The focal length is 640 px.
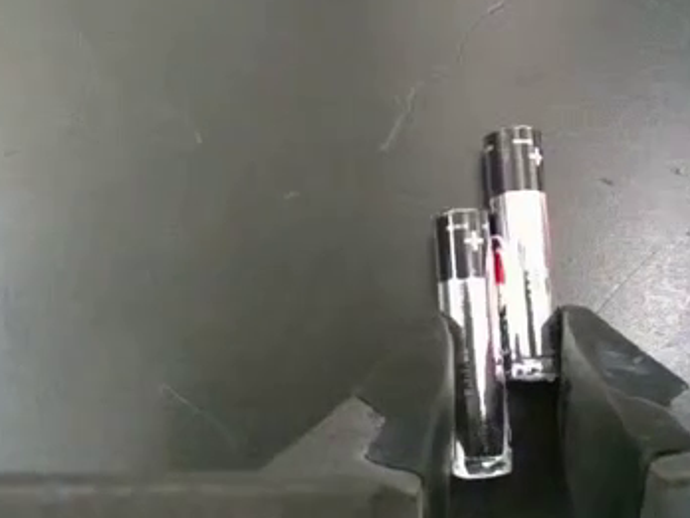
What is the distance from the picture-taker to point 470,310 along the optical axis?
98 millimetres

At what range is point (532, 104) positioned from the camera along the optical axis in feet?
0.360

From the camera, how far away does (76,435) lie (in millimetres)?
112

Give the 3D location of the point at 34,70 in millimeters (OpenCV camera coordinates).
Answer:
(-55, -34, 121)

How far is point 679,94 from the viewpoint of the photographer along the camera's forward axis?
10.7cm

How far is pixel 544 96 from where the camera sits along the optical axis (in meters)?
0.110

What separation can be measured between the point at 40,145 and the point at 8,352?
0.036 m

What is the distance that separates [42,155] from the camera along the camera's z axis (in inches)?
4.68

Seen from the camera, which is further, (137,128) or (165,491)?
(137,128)

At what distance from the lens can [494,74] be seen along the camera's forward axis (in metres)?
0.111

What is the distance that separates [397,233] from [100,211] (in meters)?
0.052

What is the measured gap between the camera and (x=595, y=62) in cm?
10.9

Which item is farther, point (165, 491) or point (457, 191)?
point (457, 191)

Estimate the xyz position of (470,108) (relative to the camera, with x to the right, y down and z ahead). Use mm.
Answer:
(22, -27, 111)

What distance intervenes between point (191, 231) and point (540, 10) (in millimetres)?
73

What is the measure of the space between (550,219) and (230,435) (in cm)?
6.4

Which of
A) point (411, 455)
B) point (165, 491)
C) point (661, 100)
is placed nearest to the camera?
point (165, 491)

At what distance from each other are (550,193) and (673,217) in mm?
22

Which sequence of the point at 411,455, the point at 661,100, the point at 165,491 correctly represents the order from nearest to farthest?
the point at 165,491 < the point at 411,455 < the point at 661,100

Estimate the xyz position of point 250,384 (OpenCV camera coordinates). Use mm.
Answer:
(-15, 20, 109)

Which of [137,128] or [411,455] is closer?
[411,455]

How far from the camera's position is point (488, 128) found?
110mm
